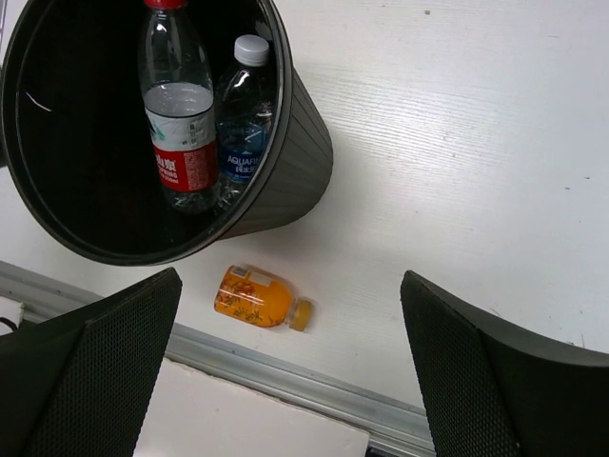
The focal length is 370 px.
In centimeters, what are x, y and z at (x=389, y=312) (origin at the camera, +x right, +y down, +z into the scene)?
(10.7, 9.9, 47.0)

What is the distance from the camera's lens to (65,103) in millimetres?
323

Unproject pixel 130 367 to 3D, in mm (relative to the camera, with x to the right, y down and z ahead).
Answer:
(-51, 39, 109)

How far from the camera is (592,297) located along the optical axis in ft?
1.336

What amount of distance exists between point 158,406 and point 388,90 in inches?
22.09

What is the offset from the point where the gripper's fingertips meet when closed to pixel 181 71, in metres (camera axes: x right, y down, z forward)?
(-0.099, -0.155, 0.166)

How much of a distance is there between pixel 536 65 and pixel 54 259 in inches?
29.72

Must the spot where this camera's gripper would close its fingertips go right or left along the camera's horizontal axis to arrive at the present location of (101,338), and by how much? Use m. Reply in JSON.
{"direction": "left", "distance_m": 0.045}

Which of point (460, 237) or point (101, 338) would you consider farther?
point (460, 237)

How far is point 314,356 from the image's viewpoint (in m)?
0.500

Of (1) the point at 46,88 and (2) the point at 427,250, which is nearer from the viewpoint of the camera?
(1) the point at 46,88

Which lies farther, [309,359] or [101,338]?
[309,359]

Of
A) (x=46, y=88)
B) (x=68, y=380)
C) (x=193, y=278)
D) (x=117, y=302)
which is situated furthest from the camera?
(x=193, y=278)

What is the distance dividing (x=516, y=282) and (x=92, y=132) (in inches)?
18.78

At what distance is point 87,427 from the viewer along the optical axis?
0.088 metres

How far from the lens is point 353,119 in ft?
1.571

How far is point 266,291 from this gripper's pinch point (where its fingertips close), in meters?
0.318

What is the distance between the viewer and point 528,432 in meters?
0.066

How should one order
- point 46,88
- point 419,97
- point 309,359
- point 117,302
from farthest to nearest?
point 309,359 → point 419,97 → point 46,88 → point 117,302

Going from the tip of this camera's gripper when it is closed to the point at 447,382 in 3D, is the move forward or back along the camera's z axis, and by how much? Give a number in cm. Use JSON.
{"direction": "back", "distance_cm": 4.9}

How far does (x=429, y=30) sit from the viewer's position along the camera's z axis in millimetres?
451

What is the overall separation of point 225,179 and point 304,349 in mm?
249

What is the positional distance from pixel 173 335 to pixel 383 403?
31.8 centimetres

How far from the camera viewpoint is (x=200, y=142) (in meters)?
0.356

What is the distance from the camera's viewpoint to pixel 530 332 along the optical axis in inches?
3.33

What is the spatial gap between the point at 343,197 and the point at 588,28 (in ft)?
1.068

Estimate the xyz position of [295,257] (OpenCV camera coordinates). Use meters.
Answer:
(-0.013, 0.031, 0.504)
